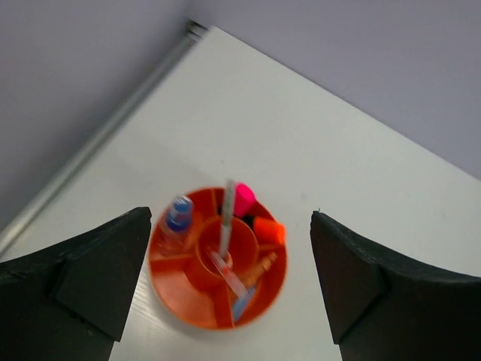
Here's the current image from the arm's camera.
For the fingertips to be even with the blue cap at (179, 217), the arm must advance 6.3 cm.
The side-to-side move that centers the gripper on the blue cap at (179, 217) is 5.0 cm to the left.
